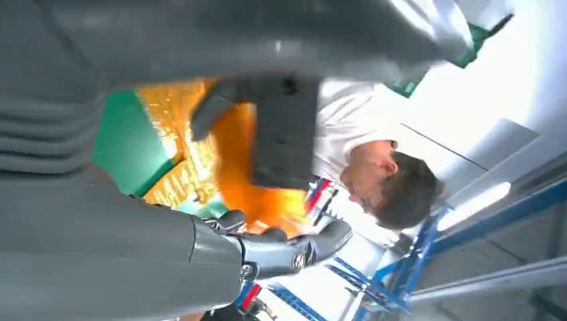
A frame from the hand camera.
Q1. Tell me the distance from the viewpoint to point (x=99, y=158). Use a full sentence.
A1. From the lens, point (x=99, y=158) is about 38.6 cm away.

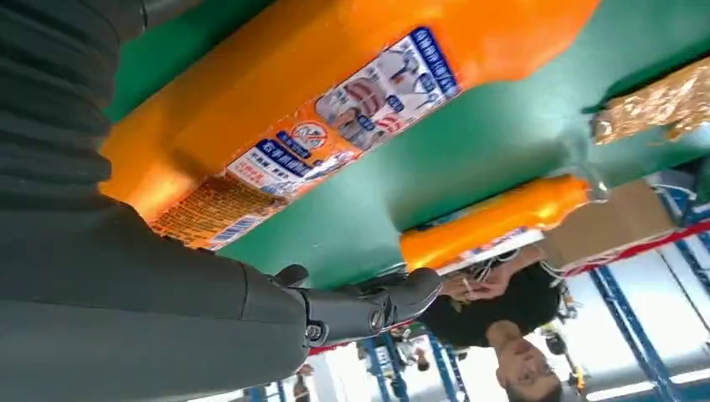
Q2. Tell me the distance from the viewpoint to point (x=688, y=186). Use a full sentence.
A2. From the lens, point (x=688, y=186) is about 68.3 cm away.

